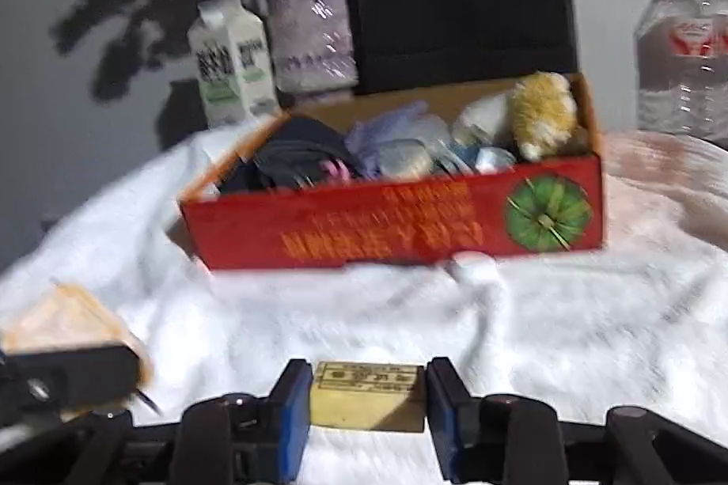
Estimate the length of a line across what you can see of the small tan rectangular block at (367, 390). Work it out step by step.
True size ~ 1.6 cm
Endpoints: (366, 431), (369, 363)
Apparent size = sqrt((369 - 366)**2 + (431 - 363)**2) = 68 px
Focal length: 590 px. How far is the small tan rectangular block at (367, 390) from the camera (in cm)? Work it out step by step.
Distance from the camera = focal length * true size / apparent size = 590 * 1.6 / 68 = 13.9 cm
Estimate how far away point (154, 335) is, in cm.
36.3
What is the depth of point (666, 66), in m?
0.658
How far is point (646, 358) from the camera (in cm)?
27.7
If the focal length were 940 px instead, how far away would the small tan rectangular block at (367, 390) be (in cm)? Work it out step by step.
Distance from the camera = focal length * true size / apparent size = 940 * 1.6 / 68 = 22.1 cm
